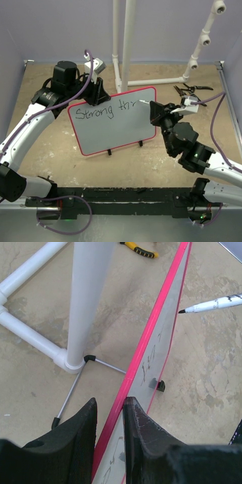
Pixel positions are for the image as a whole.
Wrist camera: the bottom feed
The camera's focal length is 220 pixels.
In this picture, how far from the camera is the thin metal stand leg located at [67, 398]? approximately 39.9cm
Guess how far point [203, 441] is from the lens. approximately 44.1cm
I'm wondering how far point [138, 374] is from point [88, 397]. approximately 26.9cm
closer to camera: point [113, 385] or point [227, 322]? point [113, 385]
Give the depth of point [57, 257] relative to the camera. approximately 47.5cm
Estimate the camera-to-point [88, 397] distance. approximately 41.1cm
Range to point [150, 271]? approximately 52.6cm
